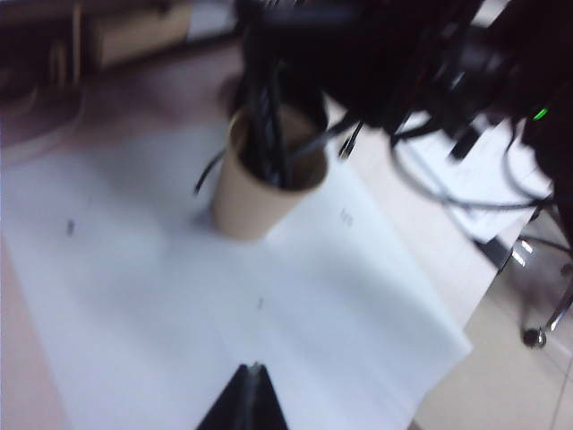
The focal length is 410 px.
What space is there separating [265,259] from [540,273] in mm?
1747

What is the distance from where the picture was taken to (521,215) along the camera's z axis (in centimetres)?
51.7

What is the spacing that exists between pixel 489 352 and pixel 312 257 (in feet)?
4.248

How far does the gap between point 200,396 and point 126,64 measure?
0.255 metres

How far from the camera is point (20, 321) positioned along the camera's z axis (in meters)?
0.249

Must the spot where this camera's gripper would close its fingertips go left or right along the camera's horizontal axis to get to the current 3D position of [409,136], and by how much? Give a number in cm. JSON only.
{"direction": "right", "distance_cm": 7.5}

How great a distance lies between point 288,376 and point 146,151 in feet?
0.704

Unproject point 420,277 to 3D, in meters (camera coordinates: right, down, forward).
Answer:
(0.124, 0.060, 0.399)

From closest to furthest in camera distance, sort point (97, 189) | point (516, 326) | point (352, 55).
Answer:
point (352, 55)
point (97, 189)
point (516, 326)

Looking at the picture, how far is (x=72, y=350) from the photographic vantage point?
25.3 cm

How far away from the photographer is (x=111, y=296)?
278 millimetres

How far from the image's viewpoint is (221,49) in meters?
0.441

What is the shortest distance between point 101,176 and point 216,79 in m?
0.164

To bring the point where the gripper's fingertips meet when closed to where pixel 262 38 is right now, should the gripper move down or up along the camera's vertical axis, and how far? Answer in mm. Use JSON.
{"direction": "up", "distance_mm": 127}

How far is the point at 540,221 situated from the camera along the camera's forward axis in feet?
6.196

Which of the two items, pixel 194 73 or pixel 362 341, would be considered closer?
pixel 362 341

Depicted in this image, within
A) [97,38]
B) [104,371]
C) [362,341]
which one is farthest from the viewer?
[362,341]

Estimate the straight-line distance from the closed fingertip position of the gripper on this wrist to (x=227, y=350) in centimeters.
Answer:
20.8

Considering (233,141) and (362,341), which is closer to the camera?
(233,141)

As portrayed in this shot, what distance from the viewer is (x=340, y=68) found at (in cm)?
21.8

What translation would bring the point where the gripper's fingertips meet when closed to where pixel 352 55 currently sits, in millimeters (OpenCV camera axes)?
(40, -122, 119)

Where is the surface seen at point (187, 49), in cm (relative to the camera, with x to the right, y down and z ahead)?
(-9.5, -14.8, 36.4)

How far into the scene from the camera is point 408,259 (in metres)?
0.404

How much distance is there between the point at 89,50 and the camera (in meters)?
0.292

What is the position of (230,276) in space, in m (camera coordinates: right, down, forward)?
(-0.050, 0.047, 0.319)

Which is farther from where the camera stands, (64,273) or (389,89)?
(64,273)

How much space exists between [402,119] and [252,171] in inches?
4.03
